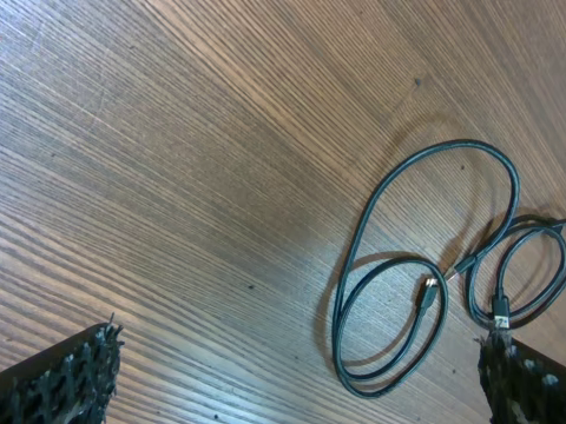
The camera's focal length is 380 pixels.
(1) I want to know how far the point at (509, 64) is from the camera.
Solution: Its depth is about 28.1 centimeters.
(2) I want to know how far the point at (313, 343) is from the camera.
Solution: Its depth is about 29.7 centimeters.
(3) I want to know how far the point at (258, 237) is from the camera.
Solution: Its depth is about 25.2 centimeters.
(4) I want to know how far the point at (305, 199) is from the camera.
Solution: Its depth is about 25.6 centimeters.
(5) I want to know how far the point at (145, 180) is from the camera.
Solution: Its depth is about 21.7 centimeters.
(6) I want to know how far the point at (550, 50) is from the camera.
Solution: Its depth is about 29.1 centimeters.
